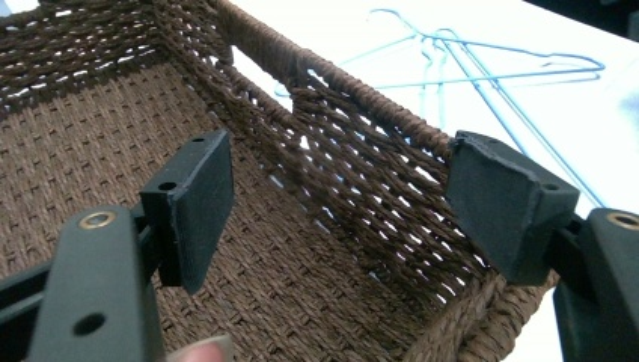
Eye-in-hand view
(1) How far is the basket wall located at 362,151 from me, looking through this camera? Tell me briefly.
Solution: The distance from the camera to the basket wall located at 362,151 is 17.4 cm.
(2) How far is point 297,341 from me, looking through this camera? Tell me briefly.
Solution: The distance from the camera to point 297,341 is 18.6 cm.
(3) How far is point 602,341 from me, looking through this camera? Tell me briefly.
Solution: The distance from the camera to point 602,341 is 6.0 cm.
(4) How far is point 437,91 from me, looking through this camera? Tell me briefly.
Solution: The distance from the camera to point 437,91 is 35.7 cm.
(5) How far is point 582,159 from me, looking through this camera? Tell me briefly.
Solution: The distance from the camera to point 582,159 is 30.5 cm.
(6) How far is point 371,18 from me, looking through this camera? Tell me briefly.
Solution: The distance from the camera to point 371,18 is 45.5 cm.
